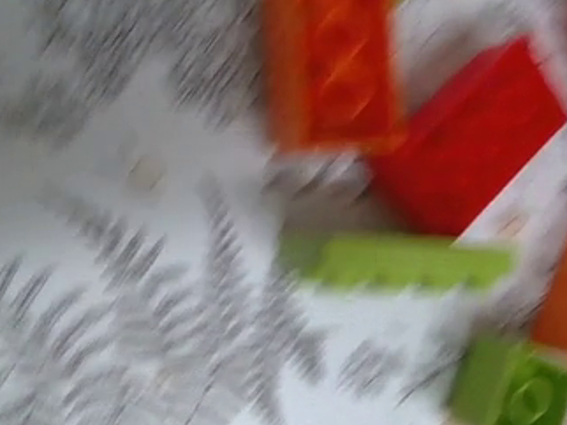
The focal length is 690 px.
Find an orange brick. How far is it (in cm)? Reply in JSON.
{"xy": [328, 14], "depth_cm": 18.6}
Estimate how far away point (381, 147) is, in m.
0.193
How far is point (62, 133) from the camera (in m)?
0.178
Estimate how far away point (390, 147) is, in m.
0.194
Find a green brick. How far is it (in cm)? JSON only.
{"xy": [511, 392], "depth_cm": 21.8}
